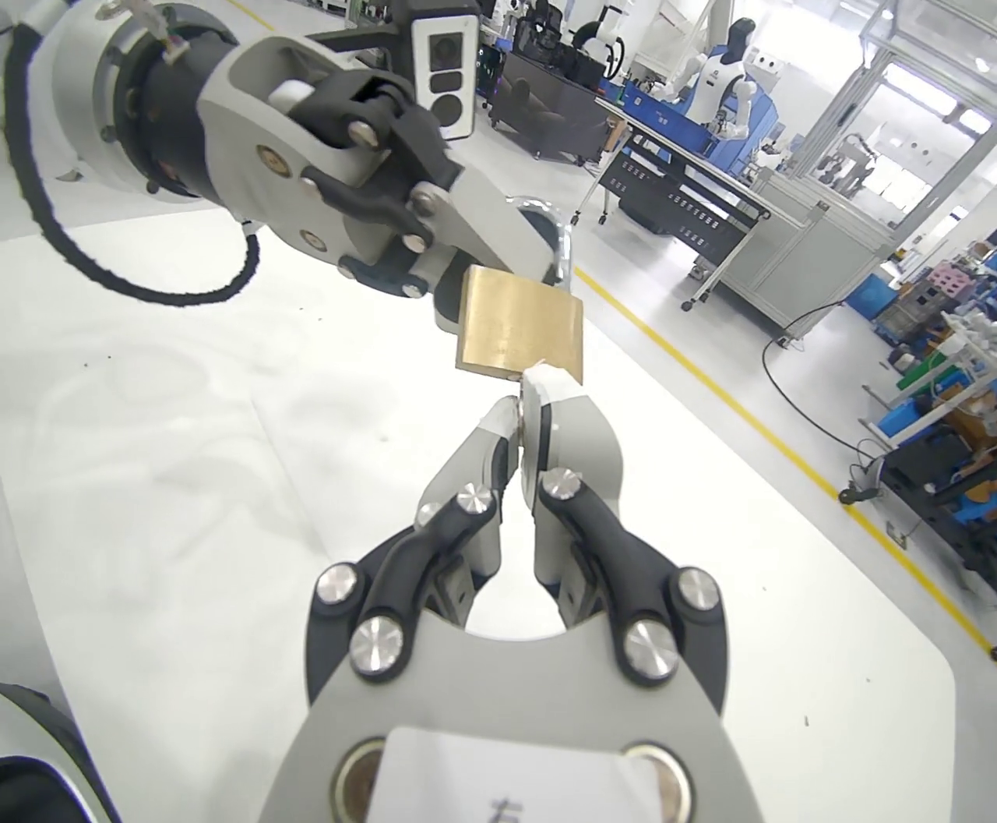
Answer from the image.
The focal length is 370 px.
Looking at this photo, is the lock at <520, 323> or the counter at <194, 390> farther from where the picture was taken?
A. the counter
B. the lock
A
